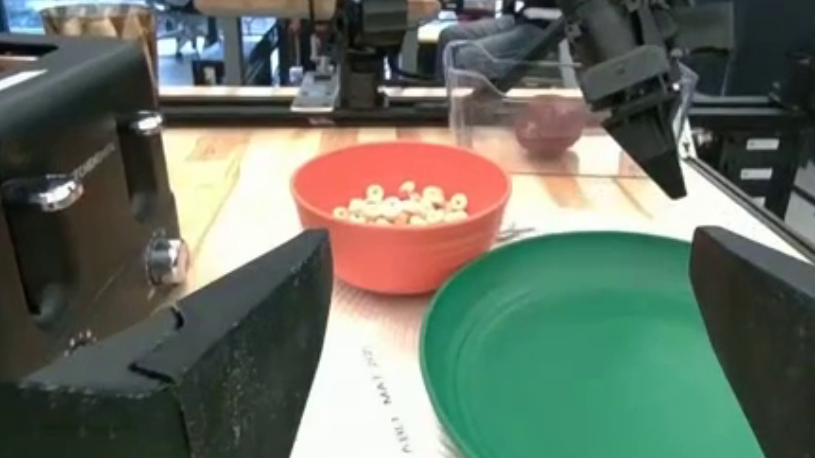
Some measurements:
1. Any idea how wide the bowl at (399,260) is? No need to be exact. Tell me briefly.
My estimate is 12 cm.
